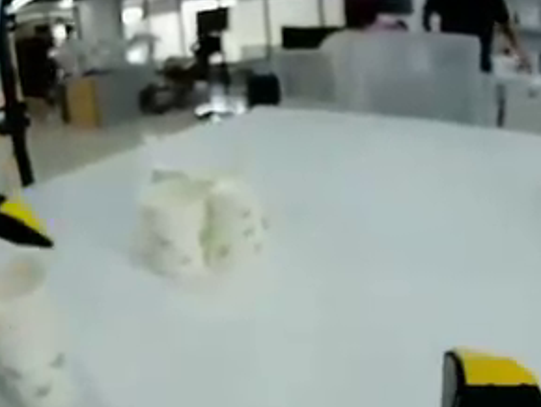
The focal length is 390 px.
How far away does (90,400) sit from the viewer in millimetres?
236

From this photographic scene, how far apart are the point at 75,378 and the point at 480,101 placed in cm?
113.5

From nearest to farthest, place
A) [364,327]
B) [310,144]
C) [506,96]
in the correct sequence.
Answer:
[364,327]
[310,144]
[506,96]

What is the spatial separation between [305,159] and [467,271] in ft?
1.401

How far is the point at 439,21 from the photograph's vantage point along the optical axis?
2.112 meters

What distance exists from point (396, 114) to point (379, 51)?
20.1 centimetres

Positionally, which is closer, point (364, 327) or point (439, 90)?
point (364, 327)

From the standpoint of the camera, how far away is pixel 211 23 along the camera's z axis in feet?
14.850

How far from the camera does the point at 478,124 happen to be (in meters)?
1.002

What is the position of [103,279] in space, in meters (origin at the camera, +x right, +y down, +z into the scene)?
(-0.173, 0.082, 0.384)

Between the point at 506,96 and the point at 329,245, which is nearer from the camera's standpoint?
the point at 329,245

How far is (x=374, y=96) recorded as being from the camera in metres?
1.154

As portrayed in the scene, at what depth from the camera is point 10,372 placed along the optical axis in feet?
0.640

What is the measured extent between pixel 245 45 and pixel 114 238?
5457mm

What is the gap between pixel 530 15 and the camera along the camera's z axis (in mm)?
3555

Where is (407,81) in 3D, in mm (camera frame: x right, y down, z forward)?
(418, -353, 1092)

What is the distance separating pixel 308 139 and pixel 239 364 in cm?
68.3

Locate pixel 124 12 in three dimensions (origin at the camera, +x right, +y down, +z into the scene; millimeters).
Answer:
(-2026, -2743, 4888)

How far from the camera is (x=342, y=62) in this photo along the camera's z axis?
3.893ft

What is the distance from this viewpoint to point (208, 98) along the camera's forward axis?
17.395 ft

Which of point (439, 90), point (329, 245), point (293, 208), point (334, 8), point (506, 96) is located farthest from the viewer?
point (334, 8)

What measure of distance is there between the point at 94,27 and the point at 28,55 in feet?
3.396

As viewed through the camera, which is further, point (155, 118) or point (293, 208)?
point (155, 118)
